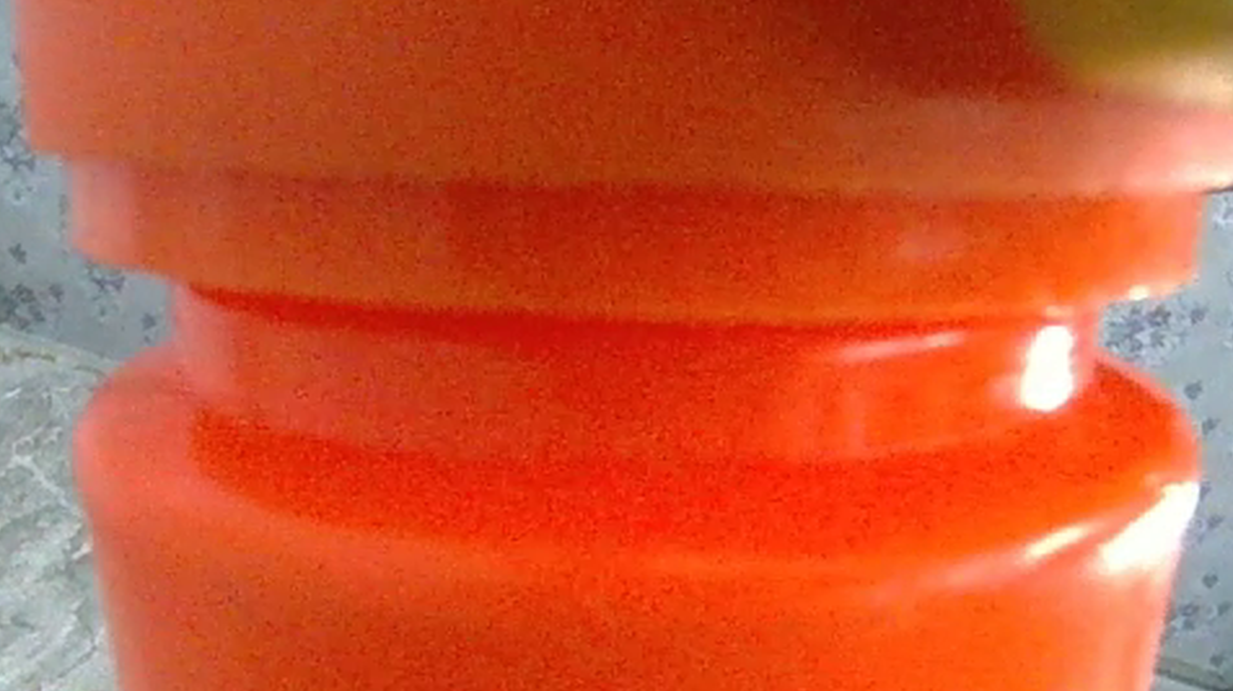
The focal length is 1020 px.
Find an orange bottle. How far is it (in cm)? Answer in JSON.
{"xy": [638, 511], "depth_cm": 4.6}
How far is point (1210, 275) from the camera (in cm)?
61.6
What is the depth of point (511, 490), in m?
0.047
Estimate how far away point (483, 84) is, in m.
0.041
